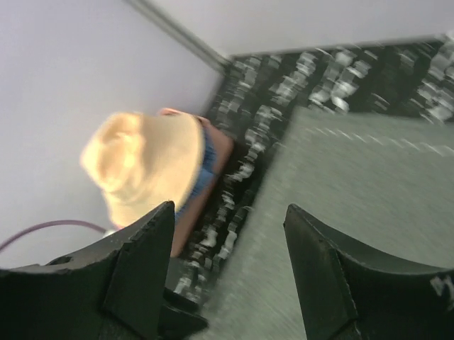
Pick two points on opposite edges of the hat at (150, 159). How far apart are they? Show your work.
Physical size ≈ 19.7 cm
Endpoints: (92, 178), (203, 144)
Size in pixels = √((203 − 92)² + (178 − 144)²) = 116 px
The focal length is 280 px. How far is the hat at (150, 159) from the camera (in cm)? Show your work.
Depth = focal length × physical size / size in pixels = 280 × 19.7 / 116 = 47.6 cm
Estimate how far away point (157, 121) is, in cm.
52.4
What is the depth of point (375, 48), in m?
0.424
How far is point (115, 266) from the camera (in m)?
0.075
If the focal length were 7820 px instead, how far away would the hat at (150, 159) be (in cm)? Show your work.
Depth = focal length × physical size / size in pixels = 7820 × 19.7 / 116 = 1328.1 cm
